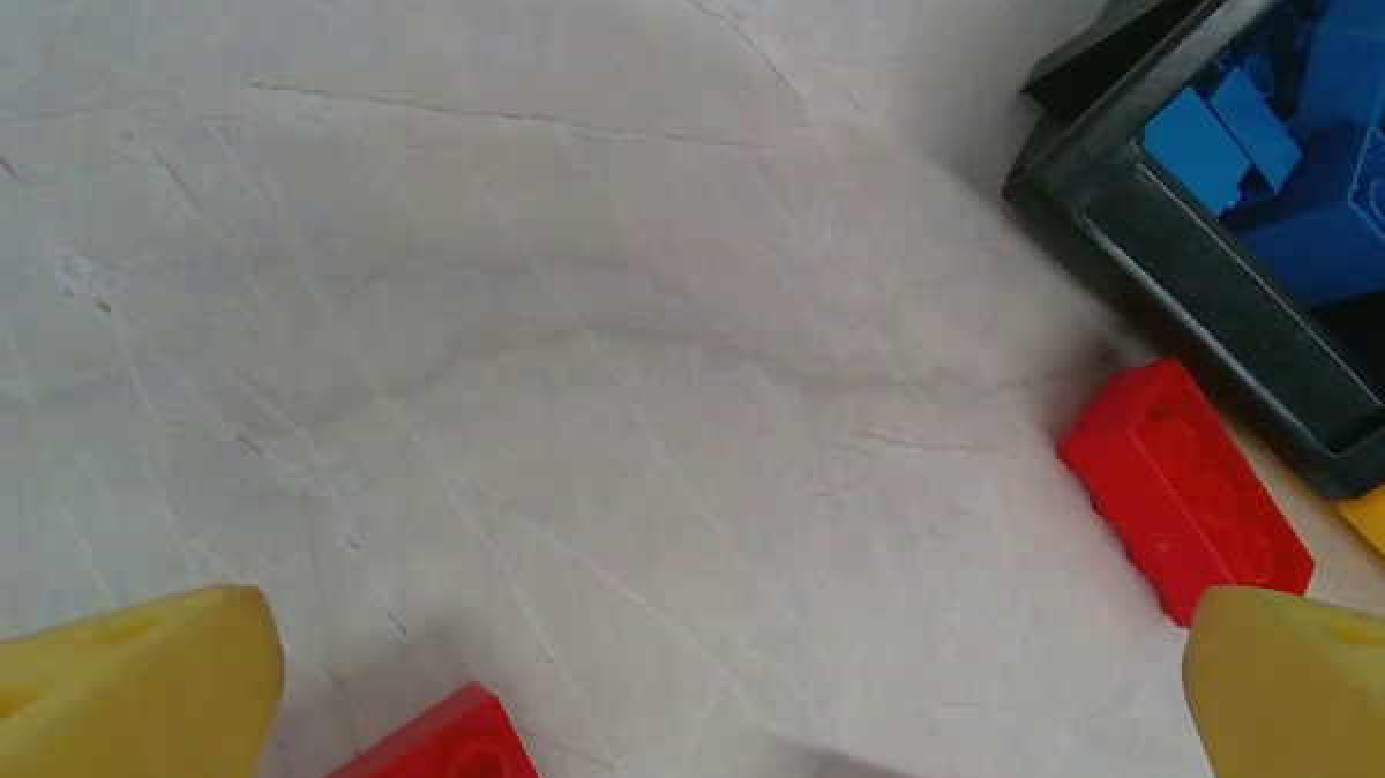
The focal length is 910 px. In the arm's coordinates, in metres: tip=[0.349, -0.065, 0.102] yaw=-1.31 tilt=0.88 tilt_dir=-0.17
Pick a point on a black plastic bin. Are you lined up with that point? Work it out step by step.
Black plastic bin: pixel (1356, 386)
Going straight down, the gripper lands at: (523, 622)
Offset right in the image ~ 0.181 m
Offset up in the image ~ 0.050 m
Image right, in the arm's axes = (cos(yaw), sin(yaw)) = (cos(-1.31), sin(-1.31)) = (0.258, -0.966)
Image up, in the arm's axes = (-sin(yaw), cos(yaw)) = (0.966, 0.258)
Move = offset right * image right + offset up * image up = 0.181 * (0.258, -0.966) + 0.050 * (0.966, 0.258) = (0.095, -0.162) m
Target = tip + move = (0.349, -0.065) + (0.095, -0.162) = (0.444, -0.227) m
Distance to move = sqrt(0.095**2 + (-0.162)**2) = 0.188 m
Lined up (within 0.02 m)? 0.188 >= 0.02, so no
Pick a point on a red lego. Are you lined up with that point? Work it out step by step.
Red lego: pixel (1150, 449)
Going straight down, the gripper lands at: (523, 622)
Offset right in the image ~ 0.136 m
Offset up in the image ~ 0.035 m
Image right, in the arm's axes = (cos(yaw), sin(yaw)) = (cos(-1.31), sin(-1.31)) = (0.258, -0.966)
Image up, in the arm's axes = (-sin(yaw), cos(yaw)) = (0.966, 0.258)
Move = offset right * image right + offset up * image up = 0.136 * (0.258, -0.966) + 0.035 * (0.966, 0.258) = (0.069, -0.122) m
Target = tip + move = (0.349, -0.065) + (0.069, -0.122) = (0.418, -0.187) m
Distance to move = sqrt(0.069**2 + (-0.122)**2) = 0.140 m
Lined up (within 0.02 m)? 0.140 >= 0.02, so no
